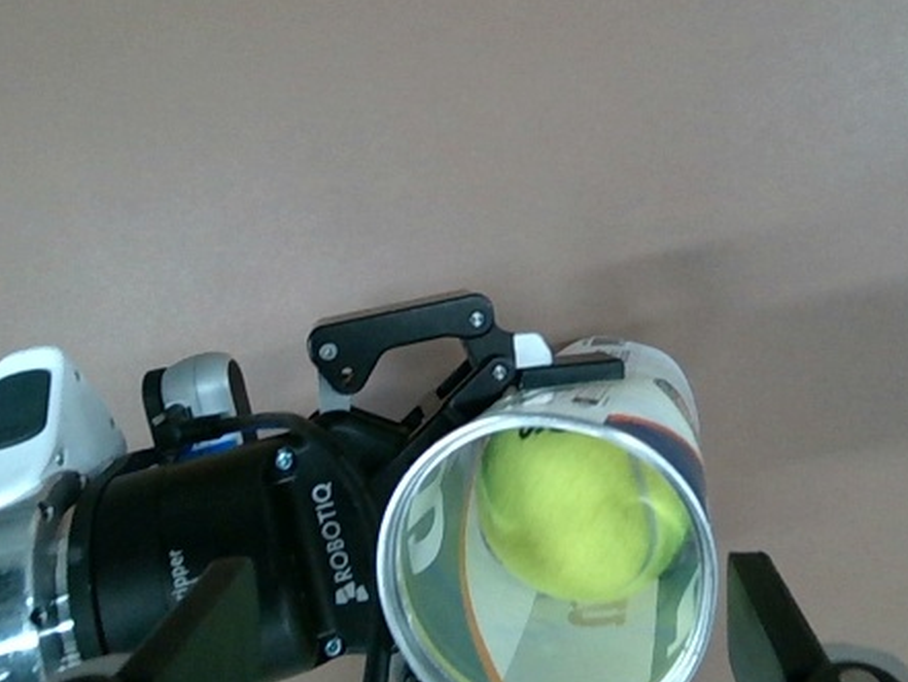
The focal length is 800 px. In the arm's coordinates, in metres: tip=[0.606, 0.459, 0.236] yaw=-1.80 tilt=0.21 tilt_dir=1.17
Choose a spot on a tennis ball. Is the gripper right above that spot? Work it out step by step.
Tennis ball: at (579, 518)
Spot straight below the gripper: (558, 462)
Gap right in the picture ≈ 0.006 m
Gap up in the picture ≈ -0.016 m
Picture right, in the arm's axes = (cos(yaw), sin(yaw)) = (cos(-1.80), sin(-1.80)) = (-0.227, -0.974)
Picture up, in the arm's axes = (-sin(yaw), cos(yaw)) = (0.974, -0.227)
Move = gap right · picture right + gap up · picture up = 0.006 · (-0.227, -0.974) + (-0.016) · (0.974, -0.227) = (-0.017, -0.002) m
New position = tip + move = (0.606, 0.459) + (-0.017, -0.002) = (0.589, 0.457) m
Length of the move = √((-0.017)² + (-0.002)²) = 0.017 m
Lined up (within 0.02 m)? 0.017 < 0.02, so yes
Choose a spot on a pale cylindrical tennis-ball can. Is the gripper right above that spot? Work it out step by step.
Pale cylindrical tennis-ball can: at (552, 668)
Spot straight below the gripper: (558, 462)
Gap right in the picture ≈ 0.000 m
Gap up in the picture ≈ -0.057 m
Picture right, in the arm's axes = (cos(yaw), sin(yaw)) = (cos(-1.80), sin(-1.80)) = (-0.227, -0.974)
Picture up, in the arm's axes = (-sin(yaw), cos(yaw)) = (0.974, -0.227)
Move = gap right · picture right + gap up · picture up = 0.000 · (-0.227, -0.974) + (-0.057) · (0.974, -0.227) = (-0.056, 0.013) m
New position = tip + move = (0.606, 0.459) + (-0.056, 0.013) = (0.550, 0.472) m
Length of the move = √((-0.056)² + 0.013²) = 0.057 m
Lined up (within 0.02 m)? 0.057 ≥ 0.02, so no
